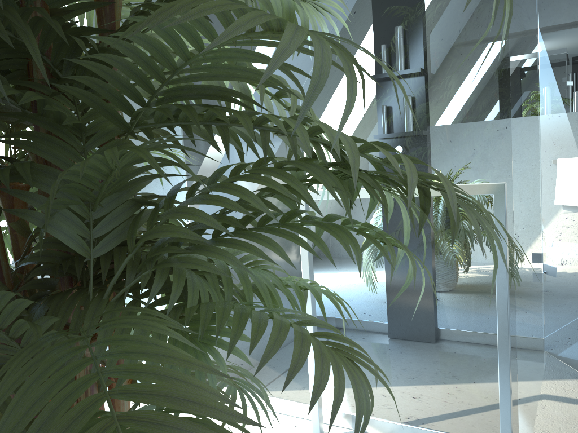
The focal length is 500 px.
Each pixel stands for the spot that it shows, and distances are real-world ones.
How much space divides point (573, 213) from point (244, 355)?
77.1 inches

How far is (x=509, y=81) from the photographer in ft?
4.57

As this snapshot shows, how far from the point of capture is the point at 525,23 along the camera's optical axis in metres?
2.24

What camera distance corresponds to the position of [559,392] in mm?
1946

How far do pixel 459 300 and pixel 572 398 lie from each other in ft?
2.56

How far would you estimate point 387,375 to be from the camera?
1.69 meters

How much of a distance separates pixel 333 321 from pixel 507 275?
641mm

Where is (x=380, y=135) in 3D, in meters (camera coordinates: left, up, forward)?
(-0.29, 0.26, 1.60)

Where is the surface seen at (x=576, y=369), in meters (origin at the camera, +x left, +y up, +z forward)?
(-1.22, -0.65, 2.12)

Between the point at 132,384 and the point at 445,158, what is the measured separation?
4.41 feet

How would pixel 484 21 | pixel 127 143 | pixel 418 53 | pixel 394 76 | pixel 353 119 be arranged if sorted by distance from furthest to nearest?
pixel 353 119, pixel 418 53, pixel 484 21, pixel 127 143, pixel 394 76

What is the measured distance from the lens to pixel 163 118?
1.82 ft

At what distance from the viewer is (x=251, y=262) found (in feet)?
2.08

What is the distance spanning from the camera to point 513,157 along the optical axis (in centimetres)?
233

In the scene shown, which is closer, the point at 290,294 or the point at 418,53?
the point at 290,294

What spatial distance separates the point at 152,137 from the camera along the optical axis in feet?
1.85

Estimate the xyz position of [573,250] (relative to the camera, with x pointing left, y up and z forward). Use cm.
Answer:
(-119, -14, 209)

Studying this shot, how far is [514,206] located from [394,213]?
1.04 metres

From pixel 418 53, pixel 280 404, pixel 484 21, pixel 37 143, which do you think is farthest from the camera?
pixel 280 404

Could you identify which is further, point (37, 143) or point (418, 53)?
point (418, 53)

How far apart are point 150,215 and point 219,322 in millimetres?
148

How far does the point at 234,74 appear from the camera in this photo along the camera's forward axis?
475 millimetres
